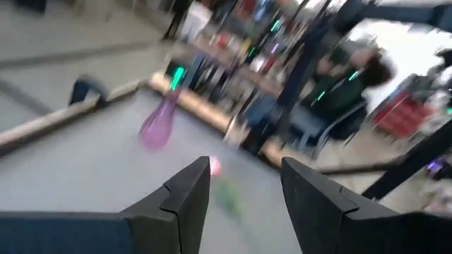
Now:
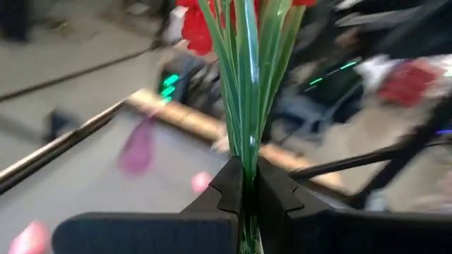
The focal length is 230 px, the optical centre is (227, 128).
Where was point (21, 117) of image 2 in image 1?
[26, 85]
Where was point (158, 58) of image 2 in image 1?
[167, 50]
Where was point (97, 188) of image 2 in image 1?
[118, 154]
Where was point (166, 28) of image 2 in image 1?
[180, 24]
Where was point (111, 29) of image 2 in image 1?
[125, 15]
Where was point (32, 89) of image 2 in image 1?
[40, 60]
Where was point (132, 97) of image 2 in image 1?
[153, 79]
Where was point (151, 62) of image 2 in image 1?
[160, 53]
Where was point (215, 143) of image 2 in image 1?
[227, 135]
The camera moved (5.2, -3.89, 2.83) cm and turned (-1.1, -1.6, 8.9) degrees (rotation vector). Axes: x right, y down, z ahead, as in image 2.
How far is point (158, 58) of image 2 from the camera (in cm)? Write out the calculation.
Match in image 1: (167, 50)
Lens distortion: small
Without the rotation = (167, 50) rotated by (1.1, 1.6, -8.9) degrees = (162, 55)
Shift in x = 162 - 158 = 4 px, too small to triangulate
Depth by eye ≈ 358.1 cm
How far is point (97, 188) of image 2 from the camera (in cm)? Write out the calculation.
Match in image 1: (118, 154)
Lens distortion: small
Without the rotation = (118, 154) rotated by (1.1, 1.6, -8.9) degrees = (131, 165)
Shift in x = 131 - 97 = 34 px
Pixels from centre = 131 - 227 = -96 px
Depth = (focal length · move right - pixels from centre · move ahead) / shift = (230 · 5.2 - (-96) · 2.83) / 34 = (1196 - (-271.68)) / 34 = 1467.68 / 34 = 43.2 cm
